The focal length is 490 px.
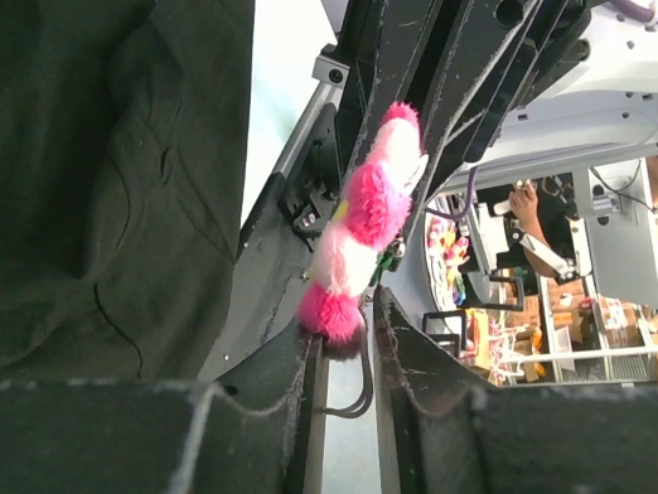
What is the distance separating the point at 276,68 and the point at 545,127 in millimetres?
264

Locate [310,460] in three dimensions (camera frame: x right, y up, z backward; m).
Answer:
(-0.003, -0.037, -0.086)

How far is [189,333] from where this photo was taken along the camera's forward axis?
319 mm

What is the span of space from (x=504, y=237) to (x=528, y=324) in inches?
124.23

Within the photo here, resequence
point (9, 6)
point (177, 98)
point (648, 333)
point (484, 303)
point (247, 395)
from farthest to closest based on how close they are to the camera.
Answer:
point (648, 333), point (484, 303), point (177, 98), point (9, 6), point (247, 395)

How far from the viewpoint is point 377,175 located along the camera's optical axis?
0.330 feet

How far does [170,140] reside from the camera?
299mm

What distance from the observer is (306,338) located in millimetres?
105

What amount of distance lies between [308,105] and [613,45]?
1.074ft

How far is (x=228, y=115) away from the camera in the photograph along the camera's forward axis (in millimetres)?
389

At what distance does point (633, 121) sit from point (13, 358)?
18.15 inches

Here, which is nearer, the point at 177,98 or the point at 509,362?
the point at 177,98

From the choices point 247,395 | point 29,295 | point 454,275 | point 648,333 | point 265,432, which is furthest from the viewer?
point 648,333

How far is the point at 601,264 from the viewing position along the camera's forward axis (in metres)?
1.075

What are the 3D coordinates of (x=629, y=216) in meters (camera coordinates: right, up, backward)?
(0.612, 0.063, -0.962)

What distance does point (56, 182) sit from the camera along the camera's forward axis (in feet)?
0.802

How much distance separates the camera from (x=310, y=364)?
0.302ft

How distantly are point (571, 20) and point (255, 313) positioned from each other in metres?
0.292

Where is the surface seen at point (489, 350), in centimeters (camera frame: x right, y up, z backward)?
(136.2, -87.8, -410.6)

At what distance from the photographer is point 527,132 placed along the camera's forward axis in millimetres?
429

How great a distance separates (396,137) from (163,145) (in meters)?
0.216

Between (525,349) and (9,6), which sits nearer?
(9,6)

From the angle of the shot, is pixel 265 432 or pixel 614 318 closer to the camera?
pixel 265 432
